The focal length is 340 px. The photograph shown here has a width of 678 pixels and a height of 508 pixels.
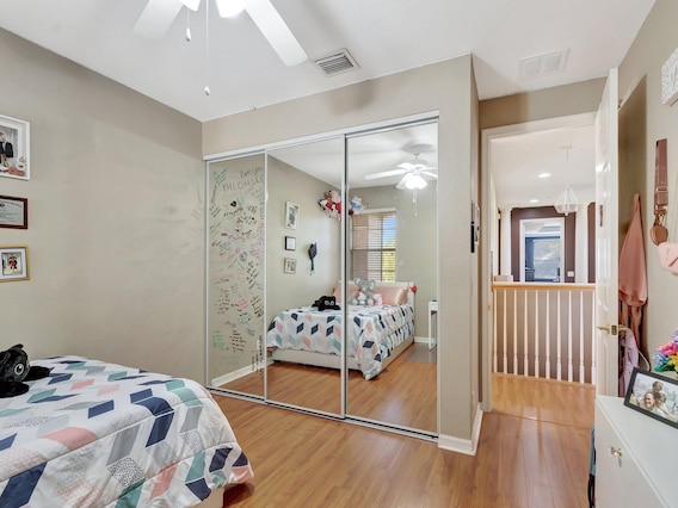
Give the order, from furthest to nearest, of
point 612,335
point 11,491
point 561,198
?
point 561,198, point 612,335, point 11,491

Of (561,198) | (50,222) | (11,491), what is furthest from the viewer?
(561,198)

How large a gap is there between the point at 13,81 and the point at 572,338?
5.20 meters

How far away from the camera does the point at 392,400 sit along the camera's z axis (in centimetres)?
277

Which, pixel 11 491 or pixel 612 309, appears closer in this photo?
pixel 11 491

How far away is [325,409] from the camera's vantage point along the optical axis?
2840 millimetres

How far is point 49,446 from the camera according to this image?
1.22m

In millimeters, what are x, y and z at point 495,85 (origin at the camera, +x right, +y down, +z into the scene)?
(1221, -1312, 2641)

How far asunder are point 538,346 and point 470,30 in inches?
130

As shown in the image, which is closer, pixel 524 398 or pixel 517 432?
pixel 517 432

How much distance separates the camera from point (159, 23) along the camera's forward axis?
1.56m

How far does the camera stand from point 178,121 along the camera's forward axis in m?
3.19

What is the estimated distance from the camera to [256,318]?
3225 mm

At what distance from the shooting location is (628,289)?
1.92m

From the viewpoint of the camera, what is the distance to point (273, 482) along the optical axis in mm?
1975

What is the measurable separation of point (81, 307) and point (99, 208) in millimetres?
727

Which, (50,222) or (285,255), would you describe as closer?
(50,222)

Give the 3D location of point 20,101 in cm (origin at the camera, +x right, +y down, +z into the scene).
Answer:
(-199, -95, 217)

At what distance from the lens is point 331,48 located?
7.25 feet

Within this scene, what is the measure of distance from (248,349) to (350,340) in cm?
107

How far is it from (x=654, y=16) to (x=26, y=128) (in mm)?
3625

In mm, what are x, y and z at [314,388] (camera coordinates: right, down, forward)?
(-215, 1193, 3044)

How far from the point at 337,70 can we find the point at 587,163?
4114mm
